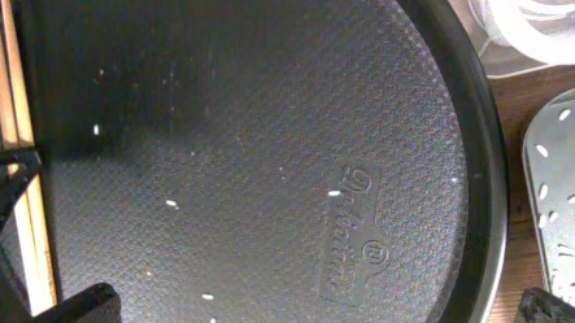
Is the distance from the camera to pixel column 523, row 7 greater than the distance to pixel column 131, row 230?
no
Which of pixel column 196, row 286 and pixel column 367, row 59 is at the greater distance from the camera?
pixel column 196, row 286
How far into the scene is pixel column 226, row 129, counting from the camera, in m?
0.245 m
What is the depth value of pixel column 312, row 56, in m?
0.221 m
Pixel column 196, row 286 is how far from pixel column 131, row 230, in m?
0.056 m
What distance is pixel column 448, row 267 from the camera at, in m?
0.217 m
